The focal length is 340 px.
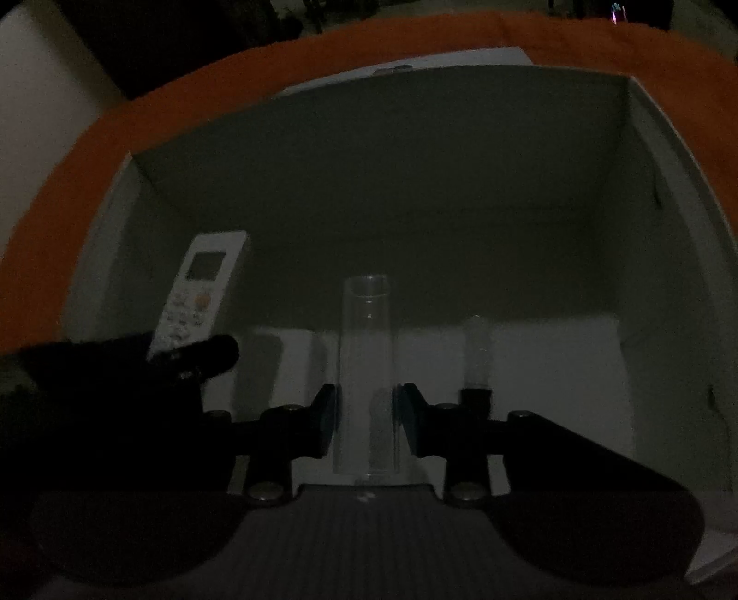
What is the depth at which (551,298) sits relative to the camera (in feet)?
0.752

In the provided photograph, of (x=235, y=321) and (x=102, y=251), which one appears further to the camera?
(x=235, y=321)

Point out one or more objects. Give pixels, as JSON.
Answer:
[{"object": "box", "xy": [655, 153]}, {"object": "clear tube", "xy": [367, 369]}]

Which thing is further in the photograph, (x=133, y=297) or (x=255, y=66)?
(x=255, y=66)

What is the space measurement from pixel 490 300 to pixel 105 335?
28.3 cm

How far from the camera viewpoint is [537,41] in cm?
38.7

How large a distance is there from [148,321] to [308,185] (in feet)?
0.563

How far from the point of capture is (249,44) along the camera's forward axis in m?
0.904

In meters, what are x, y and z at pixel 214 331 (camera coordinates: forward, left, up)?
(0.181, 0.089, -0.008)

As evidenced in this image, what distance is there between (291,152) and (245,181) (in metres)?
0.050

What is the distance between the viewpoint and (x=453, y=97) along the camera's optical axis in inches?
6.71

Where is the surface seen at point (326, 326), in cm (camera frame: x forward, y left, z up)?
(26.7, 3.5, -0.7)

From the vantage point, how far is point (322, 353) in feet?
0.847

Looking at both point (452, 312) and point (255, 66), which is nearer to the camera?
point (452, 312)

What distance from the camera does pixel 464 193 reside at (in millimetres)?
246

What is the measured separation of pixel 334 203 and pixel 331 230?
32 mm

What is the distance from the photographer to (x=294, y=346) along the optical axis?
0.260 meters

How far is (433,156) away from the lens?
0.215 metres
